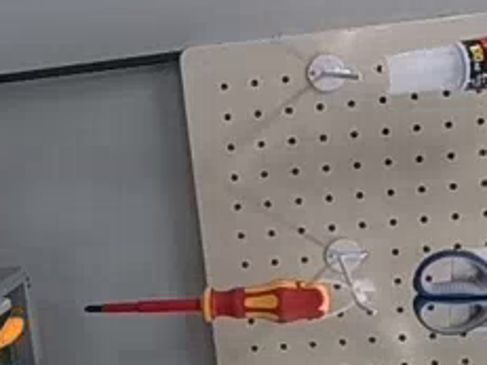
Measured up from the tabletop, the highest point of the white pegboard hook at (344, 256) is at 31 mm.
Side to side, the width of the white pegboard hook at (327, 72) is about 33 mm.
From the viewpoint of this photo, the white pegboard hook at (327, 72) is 416 mm away.
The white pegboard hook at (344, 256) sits 437 mm from the camera.
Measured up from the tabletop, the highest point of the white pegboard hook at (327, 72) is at 34 mm.
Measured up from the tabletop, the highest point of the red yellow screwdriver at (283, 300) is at 119 mm.
